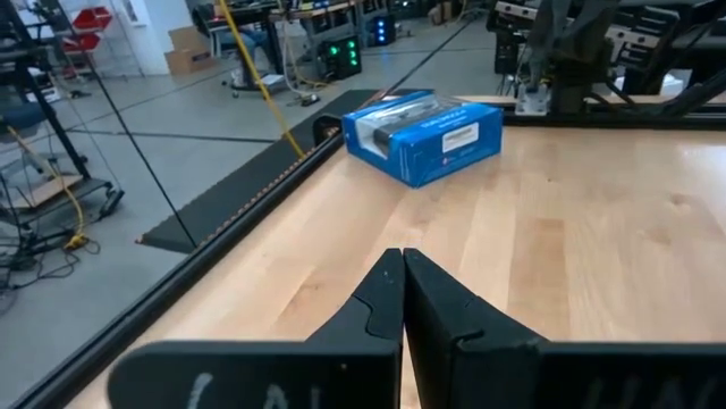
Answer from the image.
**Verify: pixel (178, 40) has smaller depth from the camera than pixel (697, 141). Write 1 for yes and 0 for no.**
0

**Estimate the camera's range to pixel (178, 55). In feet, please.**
18.3 feet

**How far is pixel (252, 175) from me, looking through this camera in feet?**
8.4 feet

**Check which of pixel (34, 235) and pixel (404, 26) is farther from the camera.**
pixel (404, 26)

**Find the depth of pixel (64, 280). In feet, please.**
6.1 feet

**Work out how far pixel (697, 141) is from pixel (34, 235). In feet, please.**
9.6 feet

